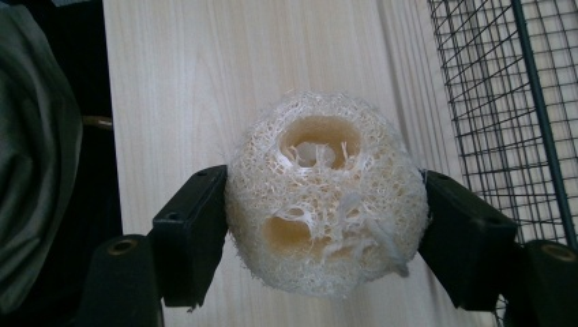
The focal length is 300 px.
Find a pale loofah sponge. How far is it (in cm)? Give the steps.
Position in the image: (327, 200)
Endpoints: (291, 98), (353, 287)
Apparent span = sqrt((353 - 291)^2 + (287 - 98)^2) = 199 px
True span ≈ 5.5 cm
Depth = focal length * true span / apparent span = 300 * 5.5 / 199 = 8.3 cm
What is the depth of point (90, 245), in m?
0.293
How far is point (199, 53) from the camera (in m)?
0.224
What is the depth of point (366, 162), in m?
0.079
